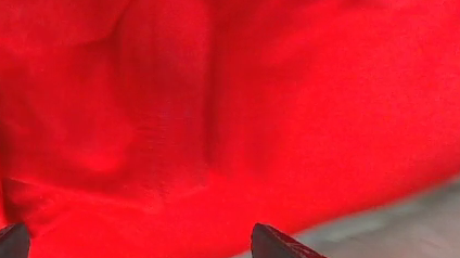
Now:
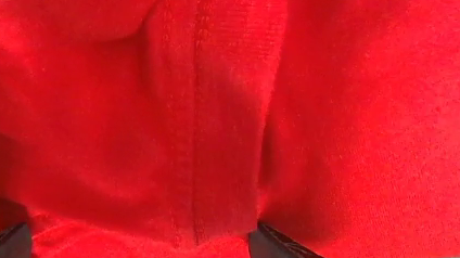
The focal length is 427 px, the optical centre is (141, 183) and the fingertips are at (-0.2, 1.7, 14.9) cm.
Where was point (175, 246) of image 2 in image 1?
[145, 206]
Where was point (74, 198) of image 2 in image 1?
[66, 173]
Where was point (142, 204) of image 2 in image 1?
[119, 172]
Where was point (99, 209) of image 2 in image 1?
[86, 180]
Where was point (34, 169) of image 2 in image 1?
[35, 151]
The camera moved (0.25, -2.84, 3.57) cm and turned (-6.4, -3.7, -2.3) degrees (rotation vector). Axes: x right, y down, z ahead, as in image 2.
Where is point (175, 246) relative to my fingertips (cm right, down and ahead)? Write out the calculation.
In image 1: (145, 206)
Lens distortion: small
Without the rotation = (145, 206) rotated by (6.4, 3.7, 2.3) degrees = (173, 159)
Disparity in y = 159 − 246 = -87 px
Pixels from centre = 159 − 183 = -24 px
Depth = (focal length × move down − pixels from centre × move ahead) / disparity = (427 × (-2.84) − (-24) × 3.57) / (-87) = (-1212.68 − (-85.68)) / (-87) = -1127 / (-87) = 13.0 cm
Right of the camera = (x − centre x) × depth / focal length = (175 − 141) × 13.0 / 427 = 1.0 cm
Down from the camera = (y − centre y) × depth / focal length = (246 − 183) × 13.0 / 427 = 1.9 cm
From the fingertips = (right, down, depth) − fingertips = (1.0, 1.9, 13.0) − (-0.2, 1.7, 14.9) = (1.2, 0.2, -1.9) cm
Is that point where the fingertips would close? maybe
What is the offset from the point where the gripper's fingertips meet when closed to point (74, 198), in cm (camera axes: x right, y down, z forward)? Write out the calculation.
In image 1: (66, 173)
Lens distortion: small
Without the rotation = (66, 173) rotated by (6.4, 3.7, 2.3) degrees = (95, 123)
Disparity in y = 123 − 198 = -75 px
Pixels from centre = 123 − 183 = -60 px
Depth = (focal length × move down − pixels from centre × move ahead) / disparity = (427 × (-2.84) − (-60) × 3.57) / (-75) = (-1212.68 − (-214.2)) / (-75) = -998.48 / (-75) = 13.3 cm
Right of the camera = (x − centre x) × depth / focal length = (74 − 141) × 13.3 / 427 = -2.1 cm
Down from the camera = (y − centre y) × depth / focal length = (198 − 183) × 13.3 / 427 = 0.5 cm
From the fingertips = (right, down, depth) − fingertips = (-2.1, 0.5, 13.3) − (-0.2, 1.7, 14.9) = (-1.9, -1.2, -1.6) cm
Is that point where the fingertips would close? no
